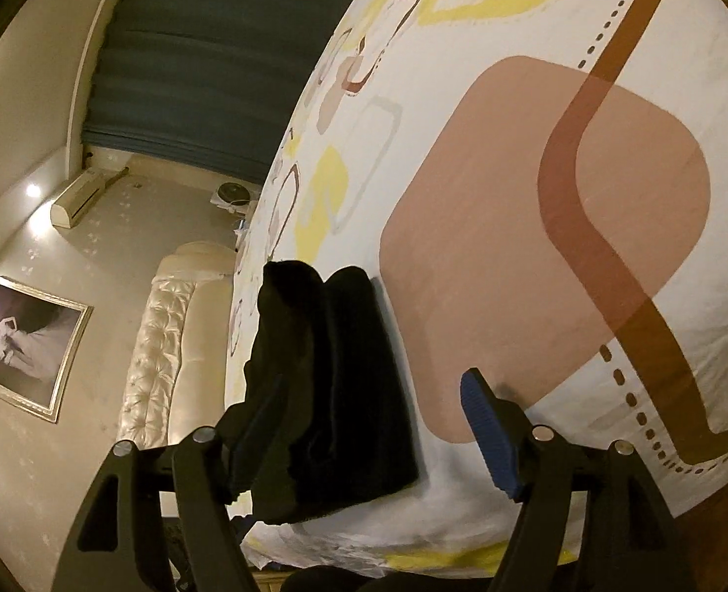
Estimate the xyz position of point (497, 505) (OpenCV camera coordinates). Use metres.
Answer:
(0.061, 0.097, 0.106)

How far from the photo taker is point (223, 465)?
0.226 ft

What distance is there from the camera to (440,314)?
169mm

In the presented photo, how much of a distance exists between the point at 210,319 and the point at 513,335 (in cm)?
170.2

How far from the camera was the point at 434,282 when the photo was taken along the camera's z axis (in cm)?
17.9

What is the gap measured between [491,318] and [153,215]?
309.2 cm

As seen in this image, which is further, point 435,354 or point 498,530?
point 435,354

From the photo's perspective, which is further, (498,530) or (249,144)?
(249,144)

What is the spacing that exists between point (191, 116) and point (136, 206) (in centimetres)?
102.5

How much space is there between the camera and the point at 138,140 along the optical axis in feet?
7.340

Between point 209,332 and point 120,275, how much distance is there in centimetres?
110.0

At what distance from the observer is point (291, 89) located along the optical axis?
228.4cm

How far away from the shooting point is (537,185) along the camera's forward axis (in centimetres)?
12.0

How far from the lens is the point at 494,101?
14.8cm

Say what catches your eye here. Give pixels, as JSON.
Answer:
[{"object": "black pants", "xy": [325, 372]}]

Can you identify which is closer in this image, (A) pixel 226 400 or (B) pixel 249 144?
(A) pixel 226 400

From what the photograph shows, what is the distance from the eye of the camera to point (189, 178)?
2800 mm

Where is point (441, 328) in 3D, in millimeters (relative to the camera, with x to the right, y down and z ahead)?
(43, 18, 166)
